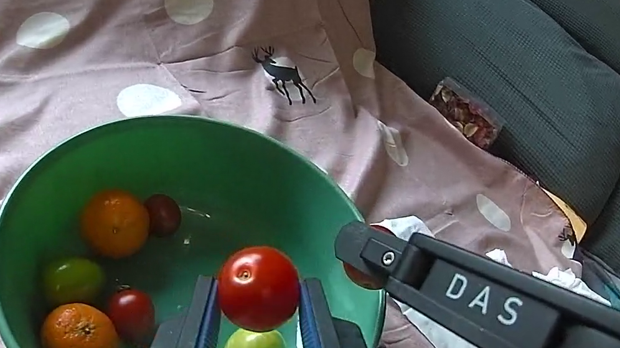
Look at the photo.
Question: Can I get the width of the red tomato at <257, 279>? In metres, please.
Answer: 0.025 meters

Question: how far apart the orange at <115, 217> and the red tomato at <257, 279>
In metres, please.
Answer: 0.140 meters

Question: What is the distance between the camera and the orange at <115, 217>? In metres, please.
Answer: 0.221 meters

